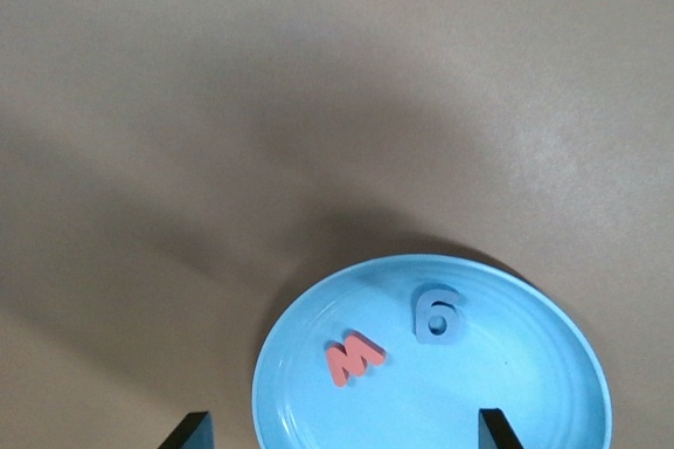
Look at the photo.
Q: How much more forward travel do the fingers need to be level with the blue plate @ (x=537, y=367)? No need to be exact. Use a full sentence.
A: For the fingertips to be even with the blue plate @ (x=537, y=367), the arm must advance 0.08 m.
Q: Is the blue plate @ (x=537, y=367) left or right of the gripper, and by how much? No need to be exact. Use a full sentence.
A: For the fingers to line up with the blue plate @ (x=537, y=367), the hand should shift 0.10 m to the right.
